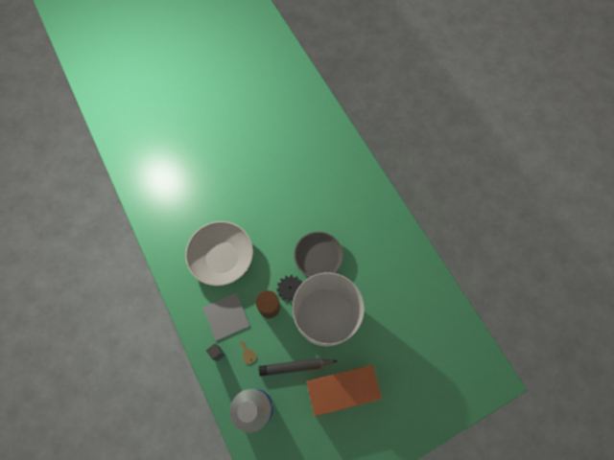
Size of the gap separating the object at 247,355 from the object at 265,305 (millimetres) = 58 mm
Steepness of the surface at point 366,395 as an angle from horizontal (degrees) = 0°
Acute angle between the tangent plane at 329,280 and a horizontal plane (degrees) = 87°
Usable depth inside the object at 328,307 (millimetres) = 104 mm
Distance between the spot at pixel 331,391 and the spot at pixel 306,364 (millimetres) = 67 mm
